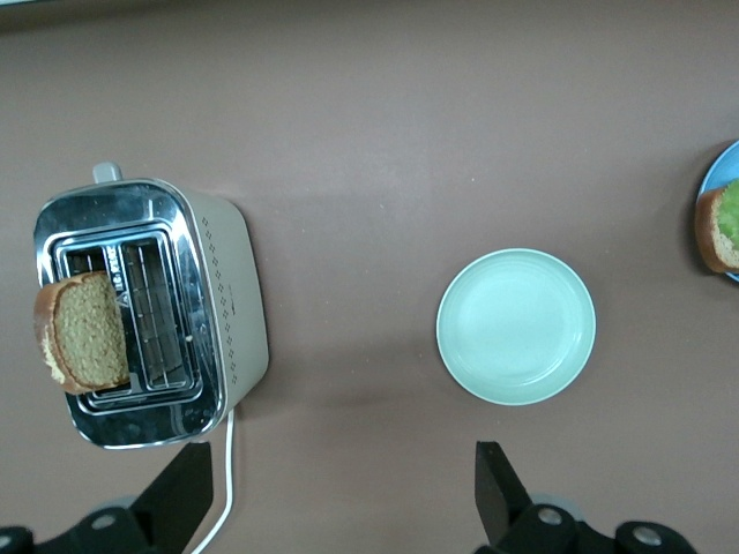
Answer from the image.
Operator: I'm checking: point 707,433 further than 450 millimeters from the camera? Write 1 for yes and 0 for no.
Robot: 1
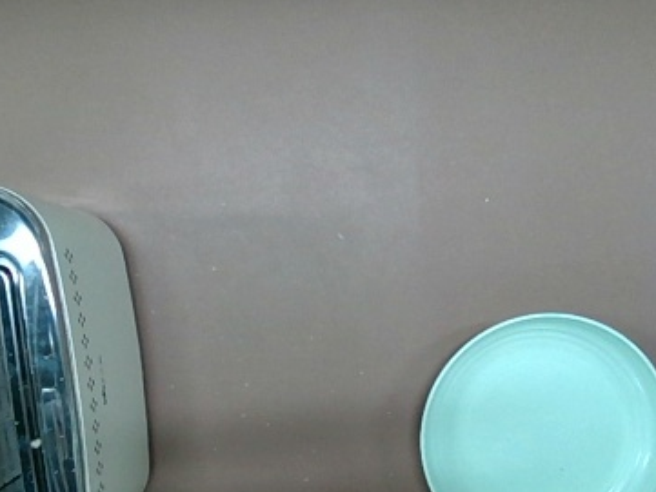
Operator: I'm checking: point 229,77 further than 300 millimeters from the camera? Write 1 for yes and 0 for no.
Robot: 1
